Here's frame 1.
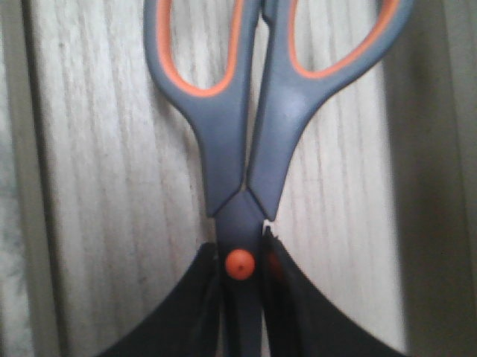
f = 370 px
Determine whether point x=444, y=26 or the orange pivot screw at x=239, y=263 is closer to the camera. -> The orange pivot screw at x=239, y=263
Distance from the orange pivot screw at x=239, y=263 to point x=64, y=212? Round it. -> 7 centimeters
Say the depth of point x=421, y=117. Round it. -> 20 centimeters
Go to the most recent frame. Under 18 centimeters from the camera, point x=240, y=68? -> Yes
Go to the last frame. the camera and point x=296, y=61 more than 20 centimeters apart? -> No
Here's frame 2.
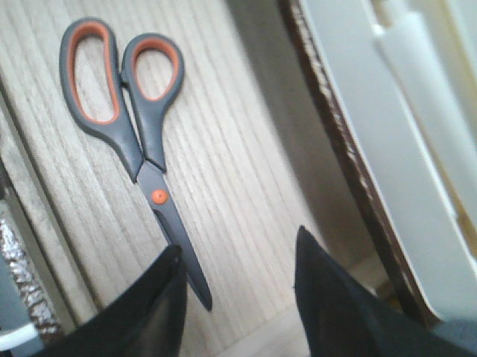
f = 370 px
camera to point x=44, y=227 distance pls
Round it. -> 17 centimeters
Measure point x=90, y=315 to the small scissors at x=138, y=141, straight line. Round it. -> 11 centimeters
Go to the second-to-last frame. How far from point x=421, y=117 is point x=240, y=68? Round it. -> 14 centimeters
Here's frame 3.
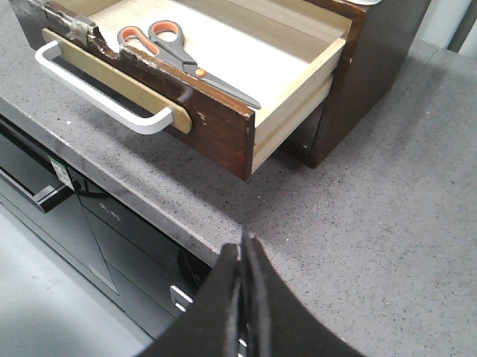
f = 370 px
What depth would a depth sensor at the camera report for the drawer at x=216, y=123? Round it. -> 29 centimeters
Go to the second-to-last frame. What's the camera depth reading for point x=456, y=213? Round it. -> 17 centimeters
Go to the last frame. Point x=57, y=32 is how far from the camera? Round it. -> 36 centimeters
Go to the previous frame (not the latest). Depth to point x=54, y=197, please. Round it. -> 21 centimeters
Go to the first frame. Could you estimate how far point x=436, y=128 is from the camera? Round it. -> 20 centimeters
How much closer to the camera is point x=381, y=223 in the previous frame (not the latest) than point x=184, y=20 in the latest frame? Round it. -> 27 centimeters
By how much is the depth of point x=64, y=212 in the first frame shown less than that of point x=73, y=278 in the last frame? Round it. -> 115 centimeters
